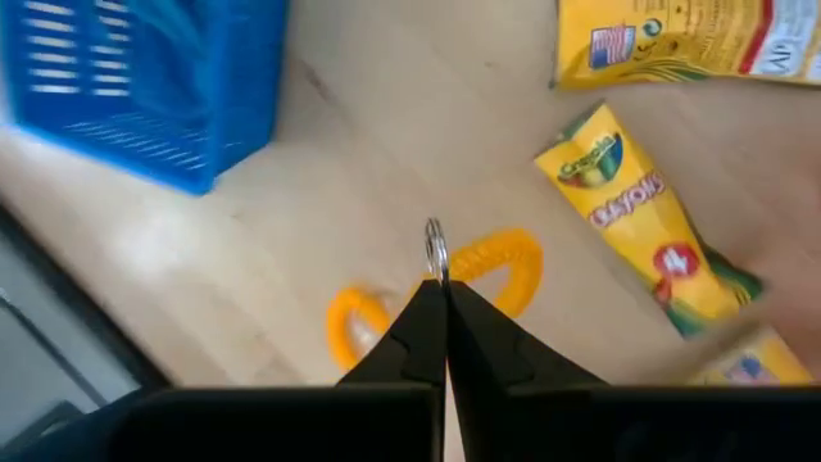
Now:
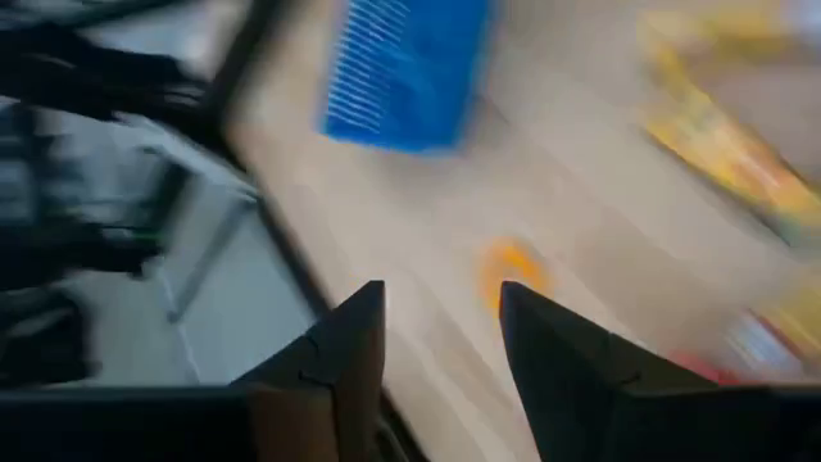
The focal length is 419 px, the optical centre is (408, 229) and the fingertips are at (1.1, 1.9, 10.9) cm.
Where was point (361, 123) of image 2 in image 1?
[76, 88]
